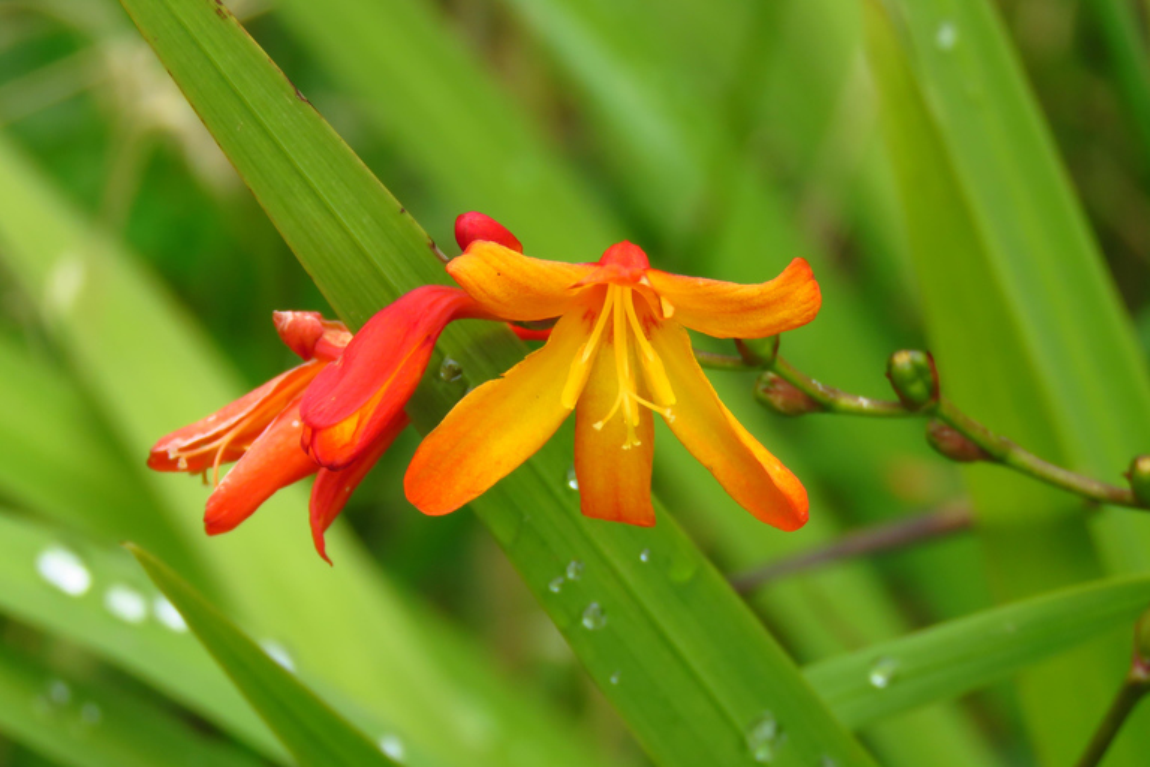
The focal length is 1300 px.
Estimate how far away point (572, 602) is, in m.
0.14
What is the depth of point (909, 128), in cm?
20.5
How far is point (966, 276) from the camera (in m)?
0.20
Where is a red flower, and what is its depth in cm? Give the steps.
Position in the image: (271, 438)
Edge pixels: (205, 528), (349, 333)
Apparent span = sqrt((349 - 205)**2 + (528 - 333)**2) = 242 px
Real span ~ 2.6 cm
Depth = focal length * real span / apparent span = 1300 * 2.6 / 242 = 14.0 cm
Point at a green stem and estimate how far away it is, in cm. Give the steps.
Position in the image: (947, 415)
Edge pixels: (695, 352), (1144, 505)
Apparent span = sqrt((1144 - 695)**2 + (505 - 352)**2) = 474 px
Real span ~ 5.8 cm
Depth = focal length * real span / apparent span = 1300 * 5.8 / 474 = 15.9 cm
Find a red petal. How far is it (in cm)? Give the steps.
Position in the image: (378, 373)
Edge pixels: (310, 453), (448, 288)
Apparent span = sqrt((448 - 310)**2 + (453 - 288)**2) = 215 px
Real span ~ 2.1 cm
Depth = focal length * real span / apparent span = 1300 * 2.1 / 215 = 12.7 cm
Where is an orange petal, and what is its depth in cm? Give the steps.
Position in the image: (725, 439)
Edge pixels: (652, 330), (792, 529)
Apparent span = sqrt((792 - 652)**2 + (529 - 330)**2) = 243 px
Real span ~ 2.4 cm
Depth = focal length * real span / apparent span = 1300 * 2.4 / 243 = 12.8 cm
